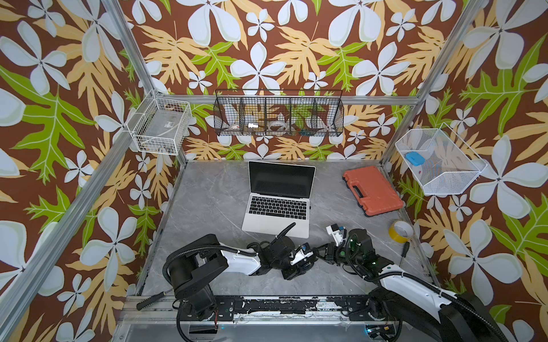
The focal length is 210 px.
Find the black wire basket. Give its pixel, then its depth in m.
(242, 112), 0.983 m
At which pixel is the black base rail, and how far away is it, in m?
(254, 308), 0.764 m
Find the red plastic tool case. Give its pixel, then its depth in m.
(373, 193), 1.023 m
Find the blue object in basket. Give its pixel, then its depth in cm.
(415, 158), 87.1 cm
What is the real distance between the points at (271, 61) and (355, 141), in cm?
61.9
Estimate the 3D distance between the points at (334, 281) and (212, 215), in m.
0.609
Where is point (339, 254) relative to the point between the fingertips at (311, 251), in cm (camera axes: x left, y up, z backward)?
-8.0, 1.8, 8.9
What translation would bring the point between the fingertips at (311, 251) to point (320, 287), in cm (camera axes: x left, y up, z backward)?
-3.6, -13.7, 0.3
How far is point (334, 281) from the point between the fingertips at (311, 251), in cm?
15.3
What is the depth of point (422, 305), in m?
0.501
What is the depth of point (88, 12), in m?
0.619
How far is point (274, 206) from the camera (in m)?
1.025
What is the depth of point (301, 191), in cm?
108.4
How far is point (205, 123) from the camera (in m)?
1.066
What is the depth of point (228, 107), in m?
0.955
